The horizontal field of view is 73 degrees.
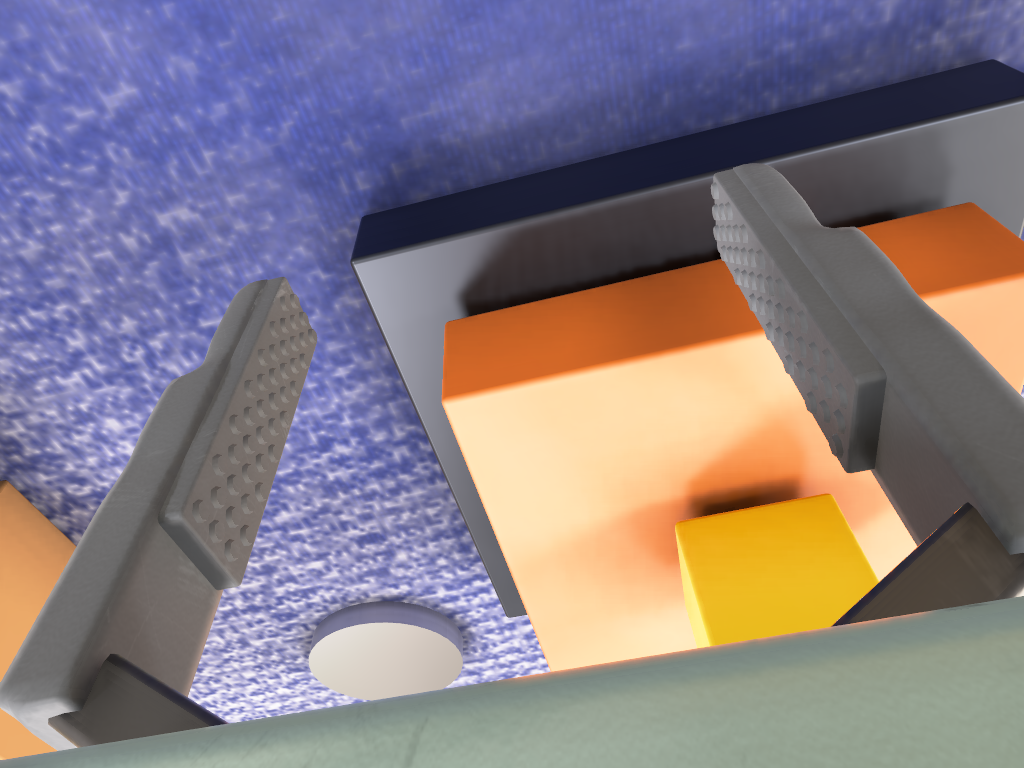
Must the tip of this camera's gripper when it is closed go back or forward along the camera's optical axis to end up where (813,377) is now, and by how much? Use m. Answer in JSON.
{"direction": "back", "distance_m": 0.043}

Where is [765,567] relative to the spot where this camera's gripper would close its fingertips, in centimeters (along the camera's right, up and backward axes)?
(7.6, -7.7, -6.9)

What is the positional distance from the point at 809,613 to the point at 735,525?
0.113ft

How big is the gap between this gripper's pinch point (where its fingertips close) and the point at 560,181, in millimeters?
111

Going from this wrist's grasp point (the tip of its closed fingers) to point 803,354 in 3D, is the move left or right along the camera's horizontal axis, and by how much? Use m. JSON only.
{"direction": "right", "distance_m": 0.041}

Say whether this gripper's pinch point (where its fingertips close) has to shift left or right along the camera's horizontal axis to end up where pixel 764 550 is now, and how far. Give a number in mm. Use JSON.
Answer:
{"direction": "right", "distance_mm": 77}

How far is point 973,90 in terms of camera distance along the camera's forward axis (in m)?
0.212

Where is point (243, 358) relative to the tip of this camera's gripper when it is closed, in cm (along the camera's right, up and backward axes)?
(-4.1, -1.9, 2.1)

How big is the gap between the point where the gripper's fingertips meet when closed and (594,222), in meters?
0.096

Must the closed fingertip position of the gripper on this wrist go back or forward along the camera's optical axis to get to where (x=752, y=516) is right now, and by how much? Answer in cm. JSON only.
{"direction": "forward", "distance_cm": 8.3}

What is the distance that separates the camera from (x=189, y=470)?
0.092 metres

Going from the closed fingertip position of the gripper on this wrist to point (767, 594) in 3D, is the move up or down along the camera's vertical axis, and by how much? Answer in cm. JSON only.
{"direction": "down", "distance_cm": 8.3}

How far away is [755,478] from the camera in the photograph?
22.7 centimetres

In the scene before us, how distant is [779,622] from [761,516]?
1.42 inches

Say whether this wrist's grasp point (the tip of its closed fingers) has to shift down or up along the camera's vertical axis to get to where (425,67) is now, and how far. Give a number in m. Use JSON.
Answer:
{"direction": "up", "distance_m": 0.078}

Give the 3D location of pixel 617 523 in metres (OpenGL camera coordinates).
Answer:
(0.036, -0.048, -0.238)

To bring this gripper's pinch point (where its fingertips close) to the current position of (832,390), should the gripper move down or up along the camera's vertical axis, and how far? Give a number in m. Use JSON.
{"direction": "down", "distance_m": 0.024}

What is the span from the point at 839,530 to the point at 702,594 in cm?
4.6

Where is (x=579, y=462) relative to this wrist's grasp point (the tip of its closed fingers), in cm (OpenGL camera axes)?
(2.3, -4.8, -8.5)

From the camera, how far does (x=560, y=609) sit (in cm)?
27.0
